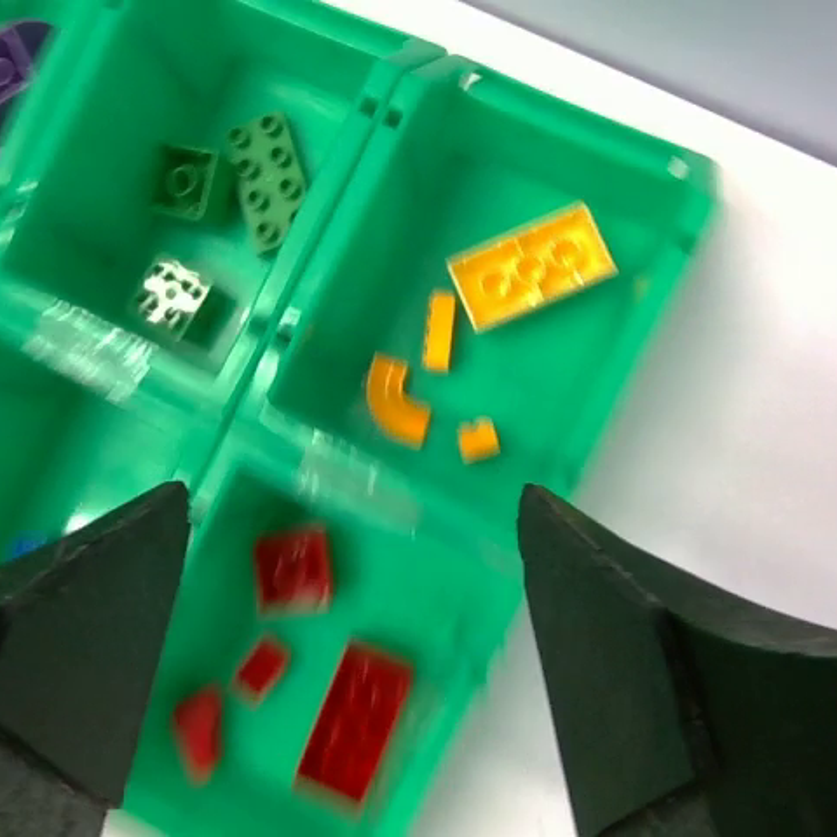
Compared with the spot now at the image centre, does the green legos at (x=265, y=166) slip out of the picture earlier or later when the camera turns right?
earlier
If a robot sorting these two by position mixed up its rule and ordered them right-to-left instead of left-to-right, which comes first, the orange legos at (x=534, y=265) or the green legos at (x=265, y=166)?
the orange legos
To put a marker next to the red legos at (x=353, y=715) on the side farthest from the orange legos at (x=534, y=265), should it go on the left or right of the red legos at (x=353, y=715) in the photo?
left
